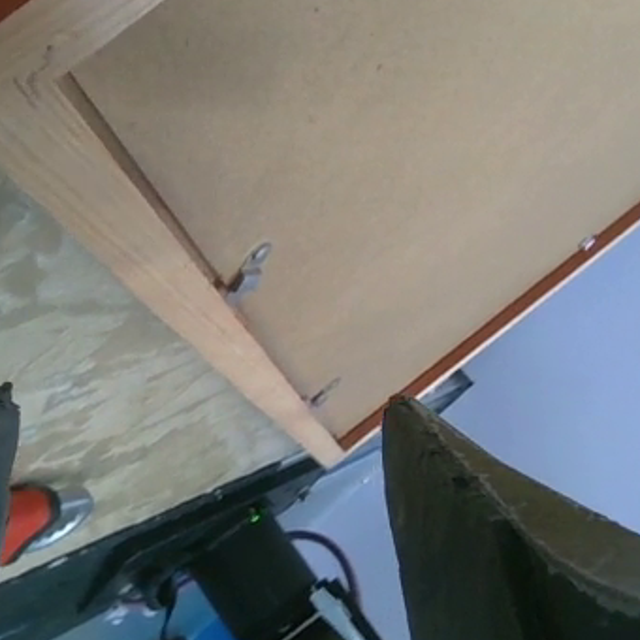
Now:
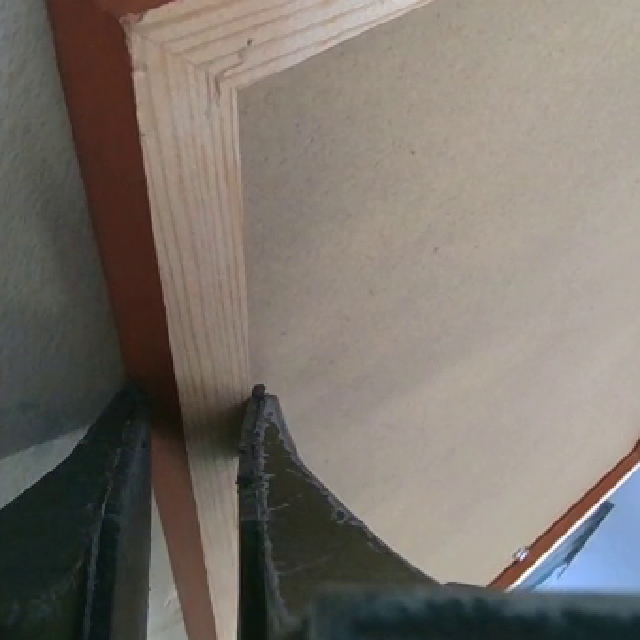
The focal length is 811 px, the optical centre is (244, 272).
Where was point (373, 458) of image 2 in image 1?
[524, 29]
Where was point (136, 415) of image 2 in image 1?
on the gripper
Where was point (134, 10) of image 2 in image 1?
moved
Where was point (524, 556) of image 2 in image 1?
[437, 362]
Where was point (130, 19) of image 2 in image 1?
moved
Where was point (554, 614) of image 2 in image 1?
on the gripper
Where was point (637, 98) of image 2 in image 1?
out of view
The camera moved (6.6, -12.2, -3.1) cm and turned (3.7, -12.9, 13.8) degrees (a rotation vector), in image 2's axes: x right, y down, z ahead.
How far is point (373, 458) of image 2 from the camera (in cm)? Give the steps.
Match in image 1: (524, 29)
Lens distortion: small
Corrected for the turn = (524, 29) rotated by (-3.7, 12.9, -13.8) degrees = (670, -24)
Shift in y = -24 - 458 = -482 px
Pixels from centre = -24 - 272 = -296 px
Depth = (focal length * move down - pixels from centre * move ahead) / shift = (811 * (-12.2) - (-296) * (-3.1)) / (-482) = (-9894.2 - 917.6) / (-482) = -10811.8 / (-482) = 22.4 cm
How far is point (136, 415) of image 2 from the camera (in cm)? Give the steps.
Match in image 1: it moves with the camera, so can't triangulate
Depth: about 12.4 cm
